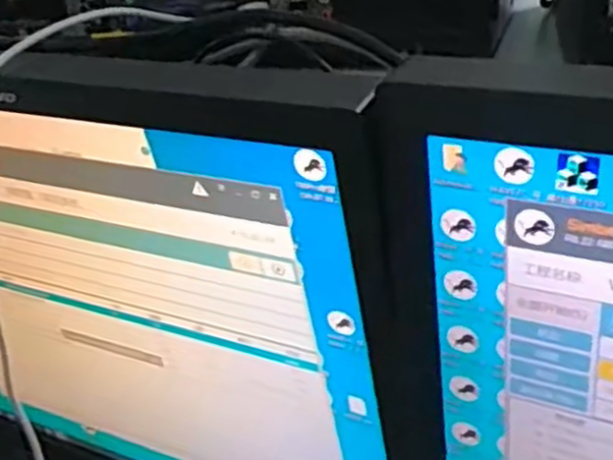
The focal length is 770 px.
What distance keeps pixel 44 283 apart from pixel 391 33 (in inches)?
9.85

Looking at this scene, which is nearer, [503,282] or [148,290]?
[503,282]

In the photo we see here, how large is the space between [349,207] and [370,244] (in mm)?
18

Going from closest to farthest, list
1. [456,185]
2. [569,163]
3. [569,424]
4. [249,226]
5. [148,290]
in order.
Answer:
1. [569,163]
2. [456,185]
3. [569,424]
4. [249,226]
5. [148,290]

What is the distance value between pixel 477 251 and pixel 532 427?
0.083 metres

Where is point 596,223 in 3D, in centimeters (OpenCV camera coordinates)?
(9.2, -0.2, 24.2)

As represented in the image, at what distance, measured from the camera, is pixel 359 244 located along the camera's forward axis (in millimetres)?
292

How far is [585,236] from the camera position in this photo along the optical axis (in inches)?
9.73

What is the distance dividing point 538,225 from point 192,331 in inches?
7.82

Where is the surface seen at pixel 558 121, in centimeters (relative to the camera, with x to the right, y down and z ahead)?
(7.7, -3.3, 23.4)

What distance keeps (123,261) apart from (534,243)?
227 mm

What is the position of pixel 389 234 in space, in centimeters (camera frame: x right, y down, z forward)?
(3.1, 0.2, 28.8)

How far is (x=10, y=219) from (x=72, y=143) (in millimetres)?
61

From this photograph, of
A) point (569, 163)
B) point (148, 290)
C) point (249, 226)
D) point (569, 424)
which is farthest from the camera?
point (148, 290)

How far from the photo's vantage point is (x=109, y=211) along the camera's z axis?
1.209 ft

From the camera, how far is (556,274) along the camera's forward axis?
0.260 m

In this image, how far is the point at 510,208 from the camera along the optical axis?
25.6 centimetres

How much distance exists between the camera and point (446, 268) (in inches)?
11.14

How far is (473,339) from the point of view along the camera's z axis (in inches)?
11.65

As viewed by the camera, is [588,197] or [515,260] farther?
[515,260]

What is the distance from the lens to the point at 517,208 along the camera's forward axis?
255 millimetres

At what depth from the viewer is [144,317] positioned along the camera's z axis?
398mm

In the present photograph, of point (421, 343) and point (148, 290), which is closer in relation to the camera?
point (421, 343)
